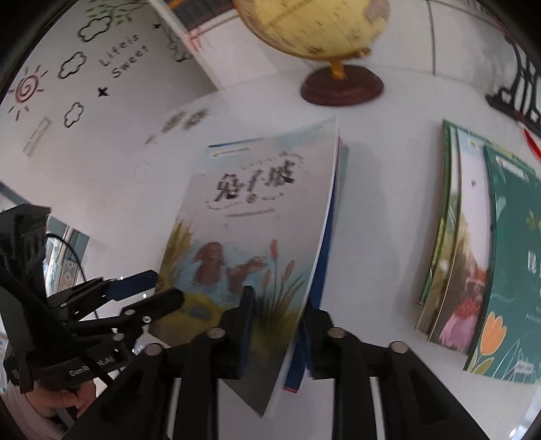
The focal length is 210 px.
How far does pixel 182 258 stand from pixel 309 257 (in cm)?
11.8

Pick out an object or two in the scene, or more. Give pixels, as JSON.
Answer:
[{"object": "green book", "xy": [507, 257]}]

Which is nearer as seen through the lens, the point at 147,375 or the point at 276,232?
the point at 147,375

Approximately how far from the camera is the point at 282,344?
0.11 metres

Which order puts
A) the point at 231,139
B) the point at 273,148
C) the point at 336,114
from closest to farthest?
1. the point at 273,148
2. the point at 336,114
3. the point at 231,139

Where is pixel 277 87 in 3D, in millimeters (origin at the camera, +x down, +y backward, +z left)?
(-289, -320, -8)

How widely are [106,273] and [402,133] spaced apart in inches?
21.17

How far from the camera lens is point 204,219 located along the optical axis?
185 millimetres

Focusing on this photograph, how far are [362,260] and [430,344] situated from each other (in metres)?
0.09

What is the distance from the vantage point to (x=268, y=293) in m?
0.13

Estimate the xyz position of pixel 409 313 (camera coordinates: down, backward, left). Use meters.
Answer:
(0.057, -0.129, -0.106)

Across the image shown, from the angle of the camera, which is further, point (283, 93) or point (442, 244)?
point (283, 93)

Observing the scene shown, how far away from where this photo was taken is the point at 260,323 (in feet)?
0.40

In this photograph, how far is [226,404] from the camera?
0.15 metres

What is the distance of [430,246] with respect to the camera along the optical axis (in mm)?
140

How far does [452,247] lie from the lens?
0.379 feet

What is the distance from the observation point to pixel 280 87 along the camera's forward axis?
0.31 m

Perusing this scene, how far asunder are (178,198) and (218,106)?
0.24 m
